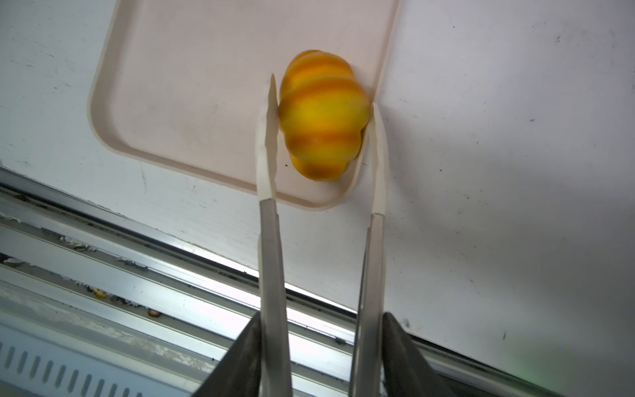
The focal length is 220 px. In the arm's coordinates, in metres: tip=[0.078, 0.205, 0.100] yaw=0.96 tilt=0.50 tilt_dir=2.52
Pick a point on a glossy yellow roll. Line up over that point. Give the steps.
Glossy yellow roll: at (325, 102)
Where the gripper would land: (319, 265)
Gap right in the image ~ 0.003 m
Gap up in the image ~ 0.106 m
Image right, in the arm's axes = (cos(yaw), sin(yaw)) = (cos(0.96), sin(0.96)) = (0.574, 0.819)
Image up, in the arm's axes = (-sin(yaw), cos(yaw)) = (-0.819, 0.574)
Move = gap right * image right + gap up * image up = 0.003 * (0.574, 0.819) + 0.106 * (-0.819, 0.574) = (-0.085, 0.063) m
Goal = tip + move = (0.078, 0.205) + (-0.085, 0.063) = (-0.007, 0.268) m
Length of the move = sqrt((-0.085)**2 + 0.063**2) = 0.106 m
Lined up to begin with (within 0.02 m)? 0.106 >= 0.02, so no
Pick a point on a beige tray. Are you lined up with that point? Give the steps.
Beige tray: at (190, 55)
Where the gripper would land: (319, 265)
Gap right in the image ~ -0.112 m
Gap up in the image ~ 0.165 m
Image right, in the arm's axes = (cos(yaw), sin(yaw)) = (cos(0.96), sin(0.96)) = (0.574, 0.819)
Image up, in the arm's axes = (-sin(yaw), cos(yaw)) = (-0.819, 0.574)
Move = gap right * image right + gap up * image up = -0.112 * (0.574, 0.819) + 0.165 * (-0.819, 0.574) = (-0.199, 0.003) m
Goal = tip + move = (0.078, 0.205) + (-0.199, 0.003) = (-0.121, 0.208) m
Length of the move = sqrt((-0.199)**2 + 0.003**2) = 0.199 m
Lined up (within 0.02 m)? 0.199 >= 0.02, so no
